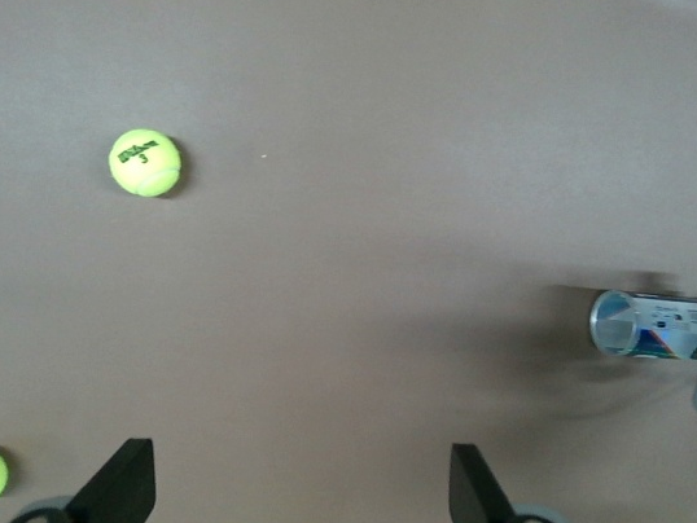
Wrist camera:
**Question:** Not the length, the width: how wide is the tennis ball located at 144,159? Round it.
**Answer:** 7 cm.

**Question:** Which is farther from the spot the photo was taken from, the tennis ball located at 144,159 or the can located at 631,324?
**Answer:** The can.

